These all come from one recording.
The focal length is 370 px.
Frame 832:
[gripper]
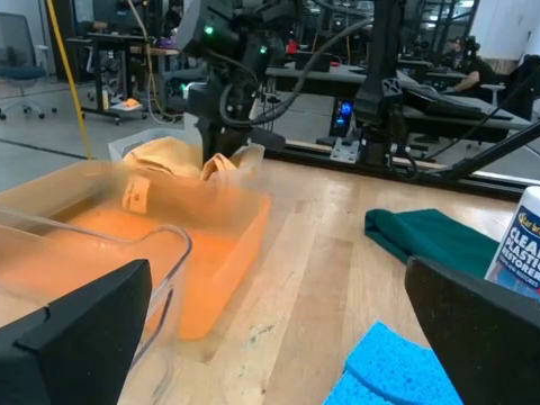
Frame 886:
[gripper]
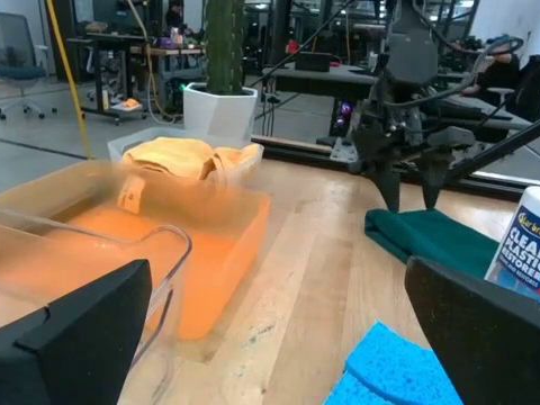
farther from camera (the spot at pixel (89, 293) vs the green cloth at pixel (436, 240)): The green cloth at pixel (436, 240).
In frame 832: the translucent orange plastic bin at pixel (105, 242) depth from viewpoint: 26.7 centimetres.
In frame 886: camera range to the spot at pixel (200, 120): 63.5 centimetres.
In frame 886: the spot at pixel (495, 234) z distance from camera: 56.0 centimetres.
